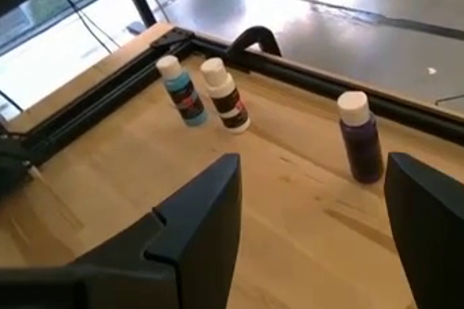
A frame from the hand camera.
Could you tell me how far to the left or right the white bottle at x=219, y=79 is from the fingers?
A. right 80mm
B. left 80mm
B.
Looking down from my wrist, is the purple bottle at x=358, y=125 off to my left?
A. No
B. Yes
A.
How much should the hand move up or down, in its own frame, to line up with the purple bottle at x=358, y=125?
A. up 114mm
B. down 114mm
B.
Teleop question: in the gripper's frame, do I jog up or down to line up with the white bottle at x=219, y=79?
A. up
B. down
B.
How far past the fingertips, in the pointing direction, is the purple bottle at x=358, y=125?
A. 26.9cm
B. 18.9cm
A.
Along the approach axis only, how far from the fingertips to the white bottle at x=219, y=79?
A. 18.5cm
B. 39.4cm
B.
